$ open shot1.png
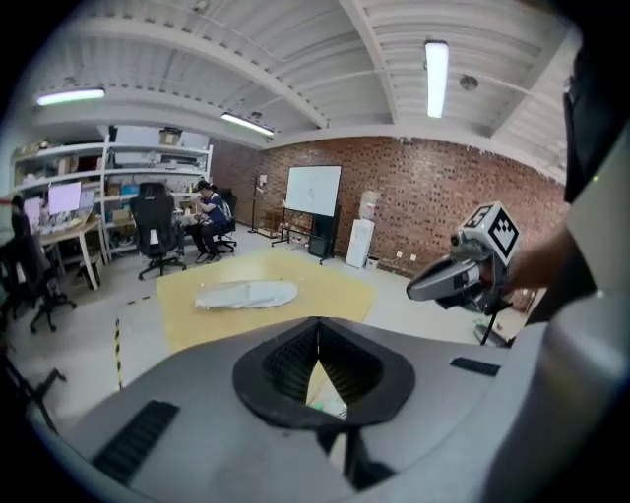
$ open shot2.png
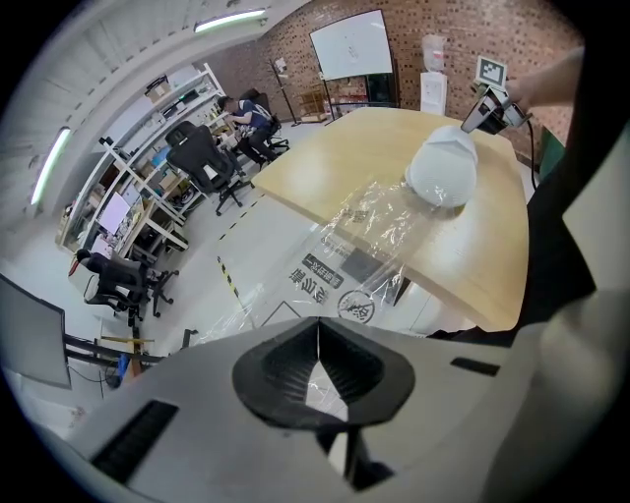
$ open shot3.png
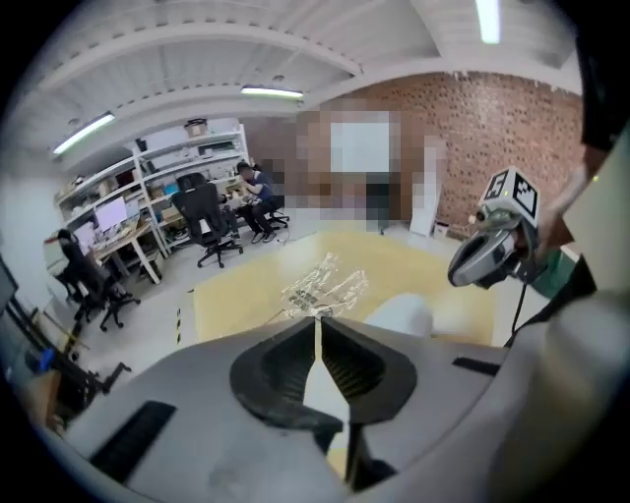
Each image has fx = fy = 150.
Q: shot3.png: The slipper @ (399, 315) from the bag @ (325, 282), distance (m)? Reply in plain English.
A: Looks like 0.18 meters.
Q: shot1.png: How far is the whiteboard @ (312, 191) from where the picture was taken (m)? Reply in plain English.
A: It's about 2.67 meters away.
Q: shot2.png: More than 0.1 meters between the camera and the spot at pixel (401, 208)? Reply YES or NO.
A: YES
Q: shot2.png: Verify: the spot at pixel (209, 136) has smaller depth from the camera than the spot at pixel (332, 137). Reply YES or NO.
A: NO
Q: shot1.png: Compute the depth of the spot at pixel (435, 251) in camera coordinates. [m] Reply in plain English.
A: That's 2.10 meters.
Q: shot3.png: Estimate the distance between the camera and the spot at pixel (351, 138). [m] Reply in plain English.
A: About 2.10 meters.
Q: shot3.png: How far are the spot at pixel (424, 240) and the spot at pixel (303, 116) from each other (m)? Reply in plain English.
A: About 3.93 meters, straight-line.
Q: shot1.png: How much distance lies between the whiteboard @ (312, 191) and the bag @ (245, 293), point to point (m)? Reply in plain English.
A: I get 2.54 meters.
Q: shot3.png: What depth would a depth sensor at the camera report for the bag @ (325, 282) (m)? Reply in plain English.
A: Depth: 0.36 meters.
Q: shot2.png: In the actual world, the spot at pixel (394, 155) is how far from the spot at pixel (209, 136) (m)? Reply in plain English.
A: I get 1.74 meters.
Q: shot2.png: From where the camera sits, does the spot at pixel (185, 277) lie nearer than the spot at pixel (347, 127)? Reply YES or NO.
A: NO
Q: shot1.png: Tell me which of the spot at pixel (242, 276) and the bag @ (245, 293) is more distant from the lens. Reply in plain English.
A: The farther one is the spot at pixel (242, 276).
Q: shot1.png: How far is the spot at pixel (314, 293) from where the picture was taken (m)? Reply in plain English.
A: 0.48 meters from the camera.
